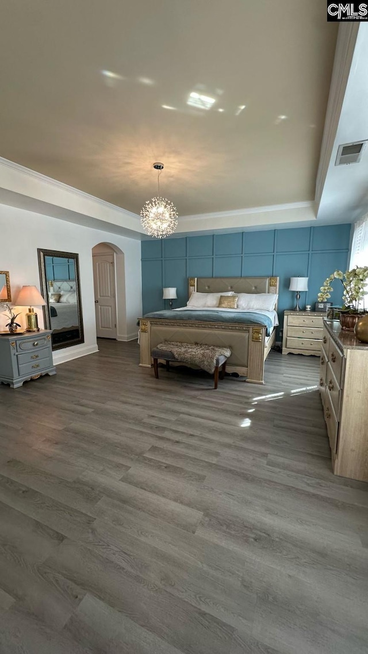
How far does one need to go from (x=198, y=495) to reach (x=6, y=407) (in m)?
2.43

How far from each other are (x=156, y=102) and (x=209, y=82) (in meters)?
0.45

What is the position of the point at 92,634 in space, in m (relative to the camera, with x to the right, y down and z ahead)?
(-0.35, 1.20, 1.04)

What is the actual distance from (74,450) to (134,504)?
2.62 ft

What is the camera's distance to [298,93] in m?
2.06

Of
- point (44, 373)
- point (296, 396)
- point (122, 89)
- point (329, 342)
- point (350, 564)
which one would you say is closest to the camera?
point (350, 564)

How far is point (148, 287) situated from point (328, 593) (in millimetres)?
6373

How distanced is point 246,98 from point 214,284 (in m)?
4.02

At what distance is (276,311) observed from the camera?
18.4 ft

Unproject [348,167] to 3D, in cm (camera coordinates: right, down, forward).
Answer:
(162, -156, 263)

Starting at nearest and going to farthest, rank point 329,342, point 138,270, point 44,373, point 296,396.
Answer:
point 329,342, point 296,396, point 44,373, point 138,270

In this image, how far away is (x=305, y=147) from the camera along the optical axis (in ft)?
9.41

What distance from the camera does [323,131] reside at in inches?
99.5

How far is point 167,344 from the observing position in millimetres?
3816

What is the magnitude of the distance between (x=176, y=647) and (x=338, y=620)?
655mm

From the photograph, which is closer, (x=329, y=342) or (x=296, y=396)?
(x=329, y=342)

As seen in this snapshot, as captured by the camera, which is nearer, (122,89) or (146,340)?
(122,89)

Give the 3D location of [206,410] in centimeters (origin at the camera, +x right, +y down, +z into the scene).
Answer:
(24, 89, 284)

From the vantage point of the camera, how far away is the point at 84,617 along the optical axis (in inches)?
42.9

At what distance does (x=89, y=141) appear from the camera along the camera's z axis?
108 inches

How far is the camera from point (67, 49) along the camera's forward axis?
1705 mm

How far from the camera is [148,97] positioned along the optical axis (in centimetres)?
211

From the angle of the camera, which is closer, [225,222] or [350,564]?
[350,564]
